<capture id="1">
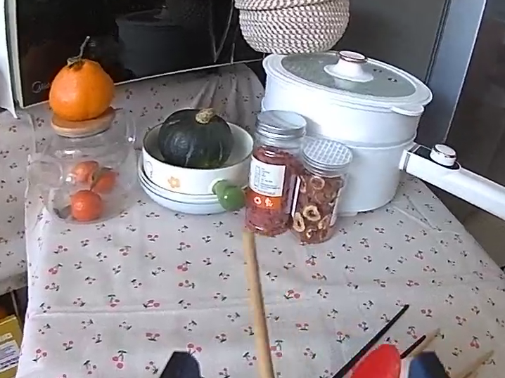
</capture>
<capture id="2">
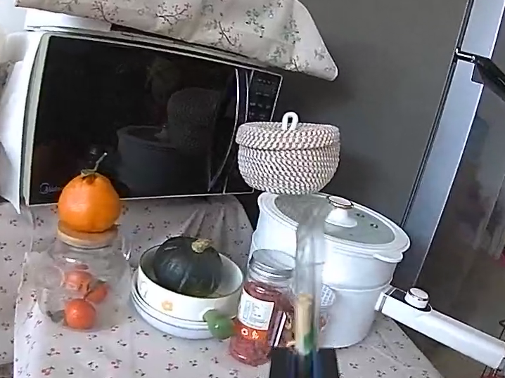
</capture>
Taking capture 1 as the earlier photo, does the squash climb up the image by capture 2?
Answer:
No
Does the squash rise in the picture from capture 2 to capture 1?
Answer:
Yes
